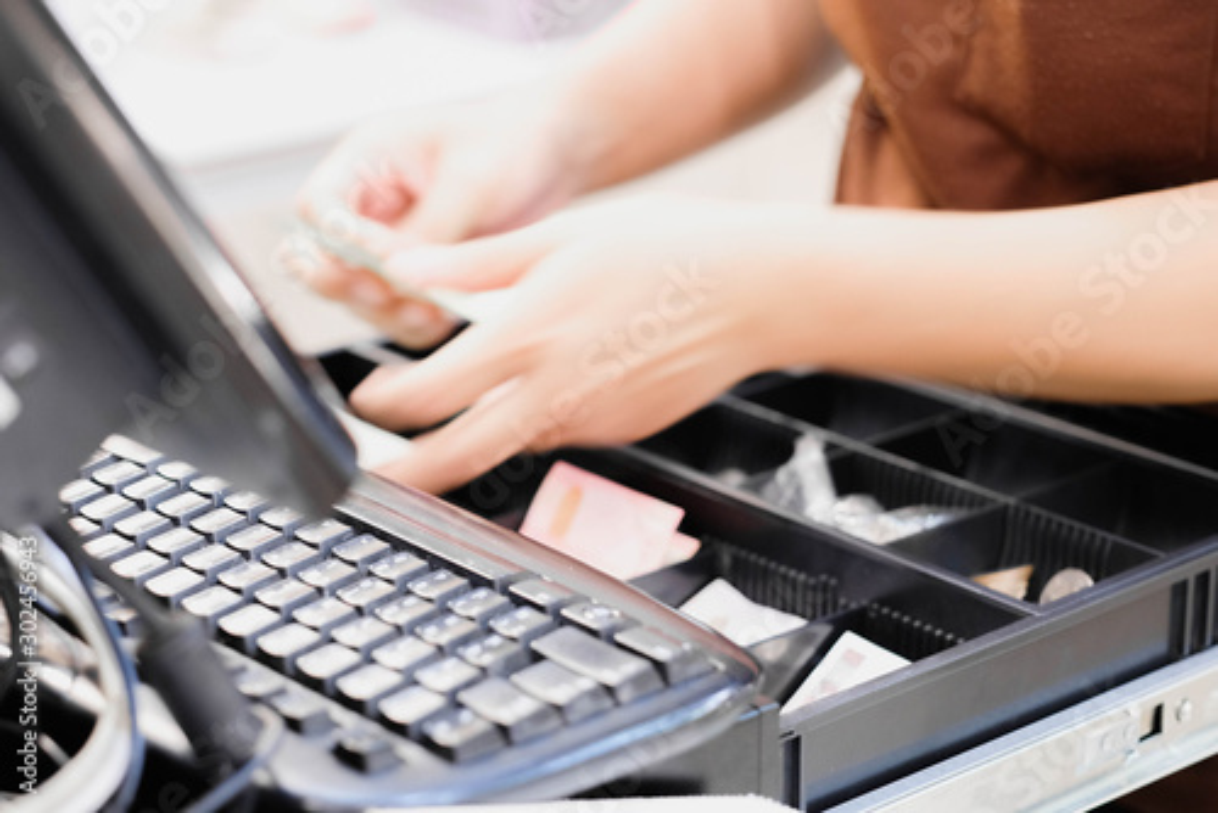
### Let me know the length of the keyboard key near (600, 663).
0.037m.

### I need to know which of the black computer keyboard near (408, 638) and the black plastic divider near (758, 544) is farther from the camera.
The black plastic divider.

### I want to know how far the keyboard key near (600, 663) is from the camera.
0.693m.

